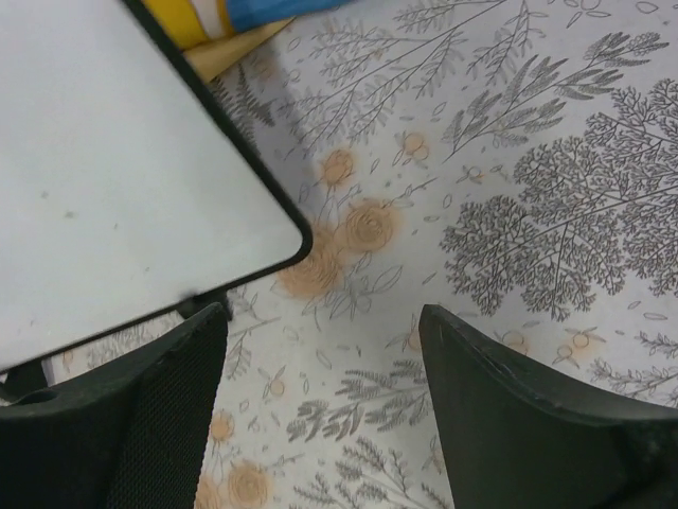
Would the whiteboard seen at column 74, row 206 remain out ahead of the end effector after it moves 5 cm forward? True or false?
True

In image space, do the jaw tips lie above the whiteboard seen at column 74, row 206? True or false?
False

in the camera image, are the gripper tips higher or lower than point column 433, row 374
Higher

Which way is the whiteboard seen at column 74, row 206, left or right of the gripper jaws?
Left

